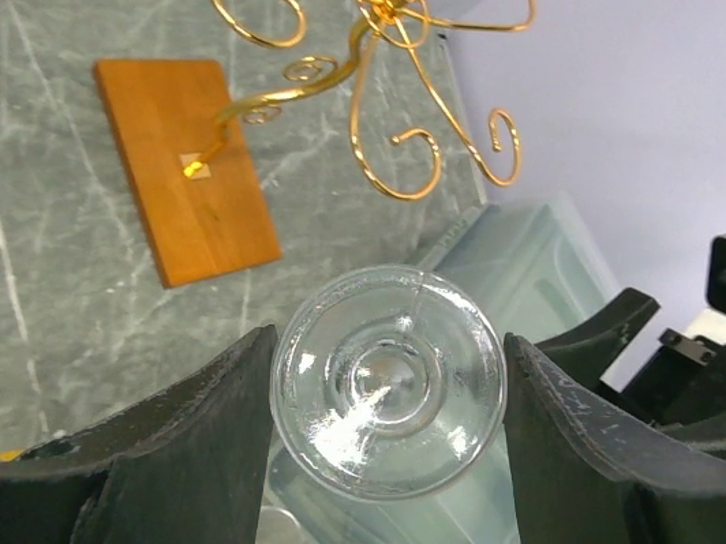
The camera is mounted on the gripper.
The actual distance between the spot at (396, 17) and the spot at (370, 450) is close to 277 millimeters.
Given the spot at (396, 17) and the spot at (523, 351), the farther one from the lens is the spot at (396, 17).
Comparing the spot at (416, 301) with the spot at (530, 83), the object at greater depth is the spot at (530, 83).
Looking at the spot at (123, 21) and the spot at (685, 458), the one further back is the spot at (123, 21).
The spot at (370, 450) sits 150 millimeters from the camera.
